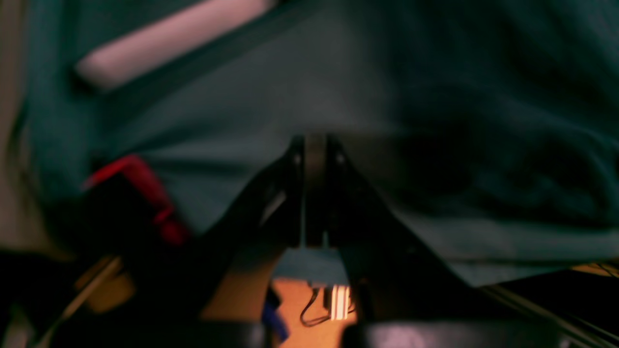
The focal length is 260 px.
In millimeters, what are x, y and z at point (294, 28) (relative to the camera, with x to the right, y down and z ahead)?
(-12, -87, 154)

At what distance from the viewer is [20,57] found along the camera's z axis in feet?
0.411

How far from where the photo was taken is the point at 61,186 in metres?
0.131

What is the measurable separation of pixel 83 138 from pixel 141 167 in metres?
0.031

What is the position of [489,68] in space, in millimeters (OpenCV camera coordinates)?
(122, -75, 182)

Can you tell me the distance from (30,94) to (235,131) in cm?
9.8

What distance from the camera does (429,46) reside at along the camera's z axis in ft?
0.565

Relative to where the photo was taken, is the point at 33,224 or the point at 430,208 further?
the point at 430,208

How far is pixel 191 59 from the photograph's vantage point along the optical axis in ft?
0.470

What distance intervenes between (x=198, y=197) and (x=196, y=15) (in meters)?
0.096

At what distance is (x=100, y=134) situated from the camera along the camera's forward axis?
0.448 ft

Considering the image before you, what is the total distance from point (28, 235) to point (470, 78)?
274 mm

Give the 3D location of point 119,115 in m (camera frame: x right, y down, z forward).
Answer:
(-0.103, -0.032, 0.138)

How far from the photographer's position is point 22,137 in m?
0.128

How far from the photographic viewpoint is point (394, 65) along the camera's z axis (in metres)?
0.168

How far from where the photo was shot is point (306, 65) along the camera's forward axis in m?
0.157

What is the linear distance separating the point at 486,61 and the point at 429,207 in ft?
0.358

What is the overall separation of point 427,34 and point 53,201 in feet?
0.772

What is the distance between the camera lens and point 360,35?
0.163 metres
